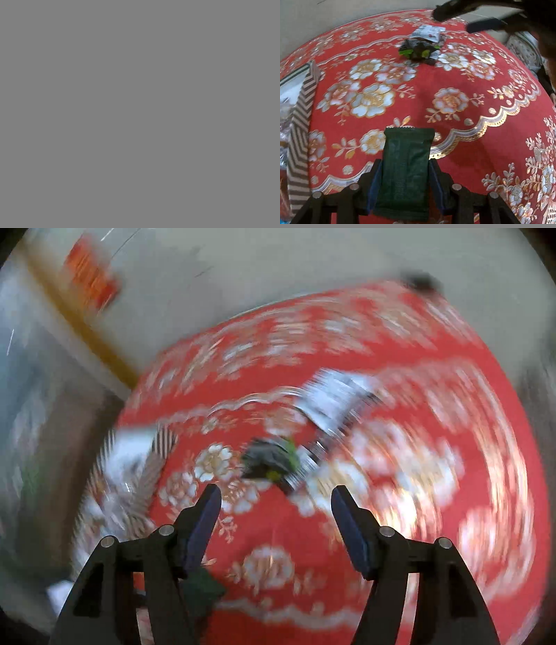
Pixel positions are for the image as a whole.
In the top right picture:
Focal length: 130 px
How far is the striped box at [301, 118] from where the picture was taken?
roughly 116 mm
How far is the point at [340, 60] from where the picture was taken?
roughly 221 mm
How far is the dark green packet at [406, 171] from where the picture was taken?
roughly 101 mm
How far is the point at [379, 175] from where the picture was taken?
roughly 90 mm
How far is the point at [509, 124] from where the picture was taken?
roughly 156 mm
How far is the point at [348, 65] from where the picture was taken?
roughly 209 mm
